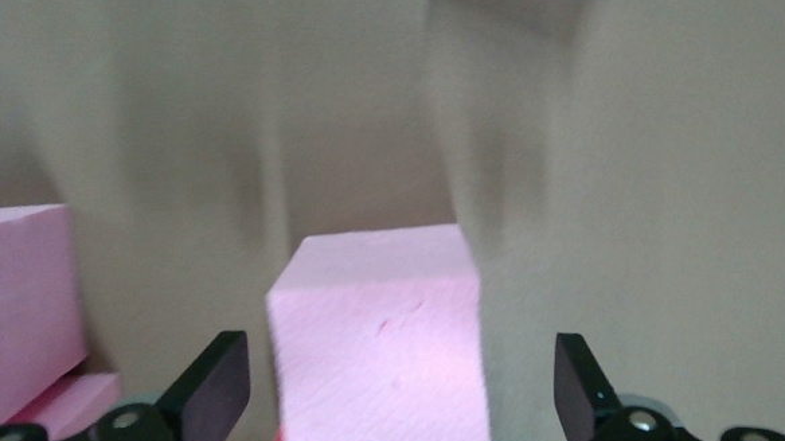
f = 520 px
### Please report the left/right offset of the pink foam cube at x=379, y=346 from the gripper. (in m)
0.004 m left

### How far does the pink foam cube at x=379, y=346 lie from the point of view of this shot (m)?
0.133 m

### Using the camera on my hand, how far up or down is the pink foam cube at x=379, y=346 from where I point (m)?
0.019 m up

